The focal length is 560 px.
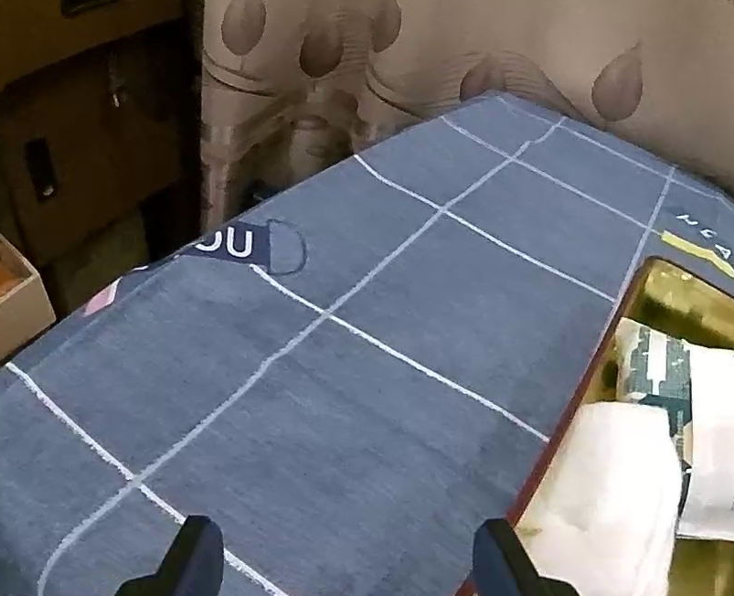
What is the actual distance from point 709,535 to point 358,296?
200mm

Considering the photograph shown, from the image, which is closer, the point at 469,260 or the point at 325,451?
the point at 325,451

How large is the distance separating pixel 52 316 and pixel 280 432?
0.650 m

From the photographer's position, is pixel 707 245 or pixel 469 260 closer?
pixel 469 260

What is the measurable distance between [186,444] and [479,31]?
1.740 ft

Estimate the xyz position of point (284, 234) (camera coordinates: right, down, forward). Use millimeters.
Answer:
(-46, -36, 313)

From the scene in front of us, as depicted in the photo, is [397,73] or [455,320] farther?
[397,73]

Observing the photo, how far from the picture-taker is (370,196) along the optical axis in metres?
0.356

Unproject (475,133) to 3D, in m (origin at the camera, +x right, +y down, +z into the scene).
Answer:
(0.093, -0.142, 0.463)

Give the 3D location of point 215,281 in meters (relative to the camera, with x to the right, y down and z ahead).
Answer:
(-0.077, -0.010, 0.278)

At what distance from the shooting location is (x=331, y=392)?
237 millimetres

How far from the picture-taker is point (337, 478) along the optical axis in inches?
8.04

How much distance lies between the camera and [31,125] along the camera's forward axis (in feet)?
1.996

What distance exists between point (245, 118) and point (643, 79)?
455mm

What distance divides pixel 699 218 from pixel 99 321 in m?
0.467

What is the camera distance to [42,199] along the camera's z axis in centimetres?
67.8

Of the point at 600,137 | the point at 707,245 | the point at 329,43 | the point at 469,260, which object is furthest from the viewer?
the point at 329,43

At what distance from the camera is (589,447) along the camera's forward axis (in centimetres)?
16.8

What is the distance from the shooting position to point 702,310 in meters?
0.265

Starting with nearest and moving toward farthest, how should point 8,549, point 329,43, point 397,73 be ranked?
1. point 8,549
2. point 397,73
3. point 329,43

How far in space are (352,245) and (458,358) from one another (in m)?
0.095

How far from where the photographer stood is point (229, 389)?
9.09 inches

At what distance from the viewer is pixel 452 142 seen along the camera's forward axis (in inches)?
17.31
